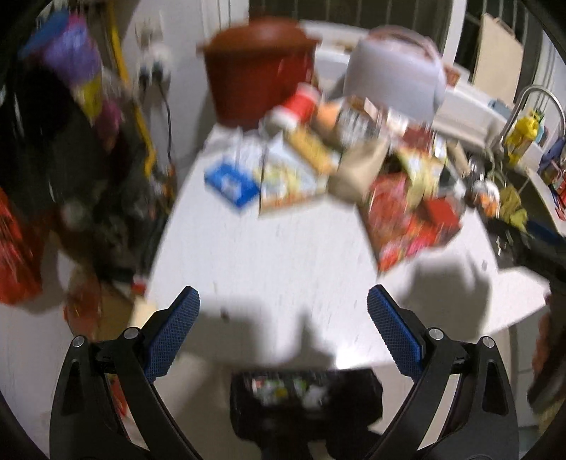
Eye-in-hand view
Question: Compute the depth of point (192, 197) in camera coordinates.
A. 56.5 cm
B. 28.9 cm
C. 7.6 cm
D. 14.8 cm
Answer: B. 28.9 cm

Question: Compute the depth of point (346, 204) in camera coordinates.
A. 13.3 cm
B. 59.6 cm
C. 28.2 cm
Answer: C. 28.2 cm

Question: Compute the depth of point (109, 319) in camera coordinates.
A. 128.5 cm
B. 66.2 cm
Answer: B. 66.2 cm

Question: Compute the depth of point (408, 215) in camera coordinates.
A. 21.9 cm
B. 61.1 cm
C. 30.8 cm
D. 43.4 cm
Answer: A. 21.9 cm

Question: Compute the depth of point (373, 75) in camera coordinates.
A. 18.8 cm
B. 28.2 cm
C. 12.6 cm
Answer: B. 28.2 cm

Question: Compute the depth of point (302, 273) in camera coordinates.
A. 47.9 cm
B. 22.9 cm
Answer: B. 22.9 cm

